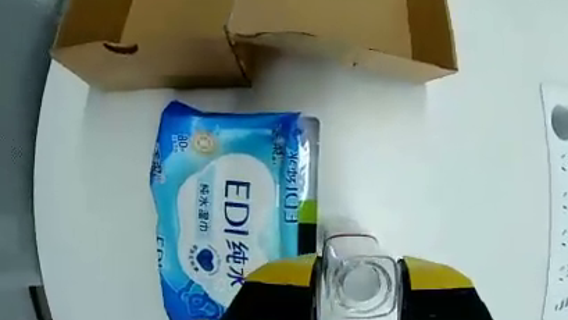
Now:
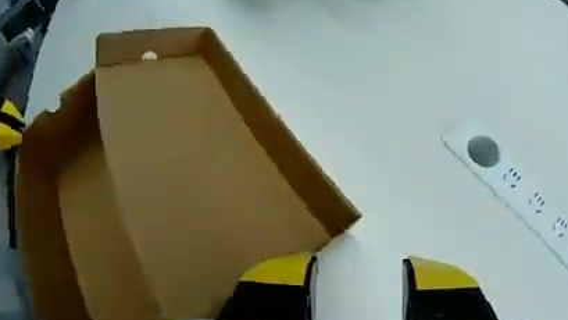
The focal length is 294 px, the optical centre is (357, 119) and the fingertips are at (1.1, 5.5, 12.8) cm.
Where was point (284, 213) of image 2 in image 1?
[392, 26]
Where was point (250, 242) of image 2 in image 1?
[351, 22]
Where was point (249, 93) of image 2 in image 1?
out of view
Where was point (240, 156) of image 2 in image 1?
out of view
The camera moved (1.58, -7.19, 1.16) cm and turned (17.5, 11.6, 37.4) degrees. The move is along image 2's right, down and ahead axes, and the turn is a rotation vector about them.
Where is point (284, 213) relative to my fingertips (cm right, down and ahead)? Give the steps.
Match in image 1: (392, 26)
Lens distortion: too large to triangulate
Depth ≈ 23.6 cm
Right of the camera ≈ -6.2 cm
Down from the camera ≈ 8.0 cm
Offset = (right, down, depth) − fingertips = (-6.2, 8.0, 23.6) − (1.1, 5.5, 12.8) = (-7.3, 2.5, 10.8) cm
Would the fingertips close on that exact spot? no
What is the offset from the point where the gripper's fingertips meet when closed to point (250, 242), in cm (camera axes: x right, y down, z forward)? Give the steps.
Match in image 1: (351, 22)
Lens distortion: too large to triangulate
Depth ≈ 19.8 cm
Right of the camera ≈ -8.0 cm
Down from the camera ≈ 9.3 cm
Offset = (right, down, depth) − fingertips = (-8.0, 9.3, 19.8) − (1.1, 5.5, 12.8) = (-9.1, 3.8, 7.0) cm
Would the fingertips close on that exact spot? no
